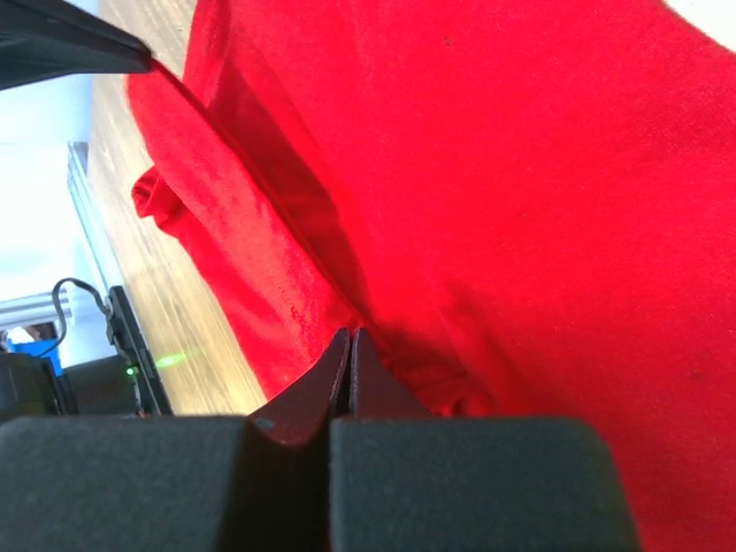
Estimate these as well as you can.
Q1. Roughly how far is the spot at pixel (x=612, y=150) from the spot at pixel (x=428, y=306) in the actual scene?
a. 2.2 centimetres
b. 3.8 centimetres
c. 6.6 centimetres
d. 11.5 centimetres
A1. c. 6.6 centimetres

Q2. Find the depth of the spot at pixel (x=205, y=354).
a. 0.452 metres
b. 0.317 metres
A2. b. 0.317 metres

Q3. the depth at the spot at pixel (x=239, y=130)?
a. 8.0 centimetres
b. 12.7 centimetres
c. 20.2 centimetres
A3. c. 20.2 centimetres

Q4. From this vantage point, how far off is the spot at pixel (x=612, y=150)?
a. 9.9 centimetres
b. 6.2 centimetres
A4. a. 9.9 centimetres

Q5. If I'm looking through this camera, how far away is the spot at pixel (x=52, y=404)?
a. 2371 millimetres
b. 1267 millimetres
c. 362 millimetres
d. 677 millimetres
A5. c. 362 millimetres

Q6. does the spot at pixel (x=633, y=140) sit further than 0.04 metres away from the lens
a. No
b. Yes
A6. b. Yes

